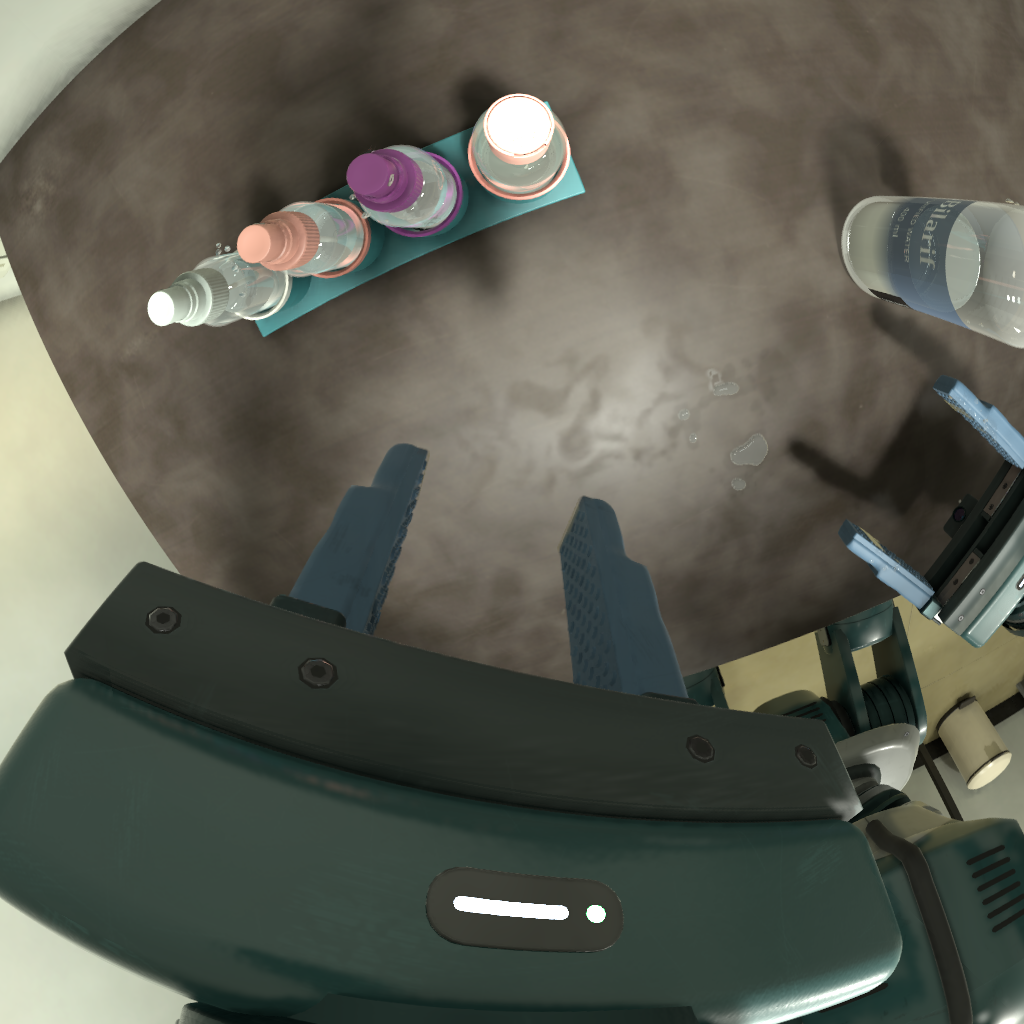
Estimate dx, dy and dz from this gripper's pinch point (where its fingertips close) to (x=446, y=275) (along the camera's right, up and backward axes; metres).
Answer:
(-0.030, 0.122, -0.107)

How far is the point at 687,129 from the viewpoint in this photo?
0.703 feet

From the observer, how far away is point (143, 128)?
201 millimetres

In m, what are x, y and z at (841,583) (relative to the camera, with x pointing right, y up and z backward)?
(0.262, -0.057, -0.360)

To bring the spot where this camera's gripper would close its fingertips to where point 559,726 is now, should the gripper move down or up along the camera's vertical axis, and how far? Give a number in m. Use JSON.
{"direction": "down", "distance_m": 0.029}

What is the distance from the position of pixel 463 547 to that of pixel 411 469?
216 millimetres

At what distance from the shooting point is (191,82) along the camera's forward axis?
191 millimetres

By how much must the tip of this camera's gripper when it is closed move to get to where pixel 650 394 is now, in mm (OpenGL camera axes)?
(84, 64, -138)

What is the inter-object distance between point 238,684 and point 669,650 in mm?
80

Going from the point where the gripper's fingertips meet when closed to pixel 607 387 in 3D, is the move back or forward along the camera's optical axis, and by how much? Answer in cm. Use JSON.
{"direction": "forward", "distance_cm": 13.7}

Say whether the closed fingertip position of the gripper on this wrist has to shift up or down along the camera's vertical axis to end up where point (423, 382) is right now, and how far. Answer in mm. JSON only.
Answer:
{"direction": "up", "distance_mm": 70}

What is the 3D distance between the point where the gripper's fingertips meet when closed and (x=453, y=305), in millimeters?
160

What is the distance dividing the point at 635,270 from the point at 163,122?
0.968 feet

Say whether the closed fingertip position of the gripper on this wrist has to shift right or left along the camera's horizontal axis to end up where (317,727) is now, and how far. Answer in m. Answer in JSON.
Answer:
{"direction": "left", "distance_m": 0.016}

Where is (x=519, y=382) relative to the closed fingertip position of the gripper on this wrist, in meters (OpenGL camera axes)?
(0.009, 0.069, -0.137)

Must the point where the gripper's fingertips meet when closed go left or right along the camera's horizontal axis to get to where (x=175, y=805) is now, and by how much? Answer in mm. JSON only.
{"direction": "left", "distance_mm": 26}

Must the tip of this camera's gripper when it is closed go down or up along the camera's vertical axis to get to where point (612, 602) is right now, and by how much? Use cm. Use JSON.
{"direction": "down", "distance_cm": 2.2}

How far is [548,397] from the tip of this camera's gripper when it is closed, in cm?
15.6

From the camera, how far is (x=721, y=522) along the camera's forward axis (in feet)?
1.09

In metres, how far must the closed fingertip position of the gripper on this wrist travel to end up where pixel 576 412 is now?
0.16
